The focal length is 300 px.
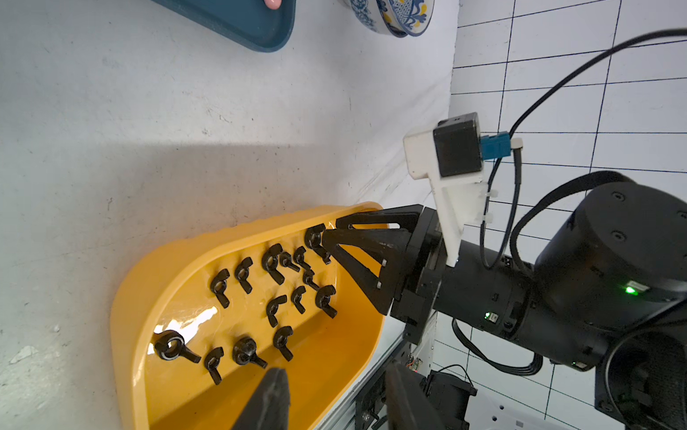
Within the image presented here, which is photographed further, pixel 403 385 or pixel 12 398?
pixel 12 398

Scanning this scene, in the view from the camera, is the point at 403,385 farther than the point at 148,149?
No

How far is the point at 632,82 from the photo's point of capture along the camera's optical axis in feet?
1.72

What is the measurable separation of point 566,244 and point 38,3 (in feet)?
0.94

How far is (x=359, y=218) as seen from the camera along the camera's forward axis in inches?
10.27

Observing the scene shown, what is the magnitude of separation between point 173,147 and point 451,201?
0.18 m

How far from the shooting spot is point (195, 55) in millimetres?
183

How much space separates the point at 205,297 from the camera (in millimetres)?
214

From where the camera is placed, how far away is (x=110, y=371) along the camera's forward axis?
172 mm

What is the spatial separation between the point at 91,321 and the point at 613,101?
75.3 centimetres

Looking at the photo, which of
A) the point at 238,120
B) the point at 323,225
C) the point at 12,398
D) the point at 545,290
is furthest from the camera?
the point at 323,225

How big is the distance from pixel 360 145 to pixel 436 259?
0.21 m

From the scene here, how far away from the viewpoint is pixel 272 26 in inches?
8.74

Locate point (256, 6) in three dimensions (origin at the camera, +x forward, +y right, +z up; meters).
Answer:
(0.209, -0.064, 0.141)

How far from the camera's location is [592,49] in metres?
0.54

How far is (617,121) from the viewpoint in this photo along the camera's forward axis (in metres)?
0.54

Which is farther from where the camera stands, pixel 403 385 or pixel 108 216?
pixel 108 216

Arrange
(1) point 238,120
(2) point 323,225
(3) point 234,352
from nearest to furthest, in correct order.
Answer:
(1) point 238,120, (3) point 234,352, (2) point 323,225

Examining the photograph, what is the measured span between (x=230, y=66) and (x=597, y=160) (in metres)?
0.65

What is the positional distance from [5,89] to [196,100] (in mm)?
89

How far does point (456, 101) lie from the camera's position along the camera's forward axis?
0.68 metres

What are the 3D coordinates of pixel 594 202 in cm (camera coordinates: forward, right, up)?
(16.9, 13.3, 0.7)

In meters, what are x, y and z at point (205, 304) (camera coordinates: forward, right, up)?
(0.215, -0.102, -0.062)
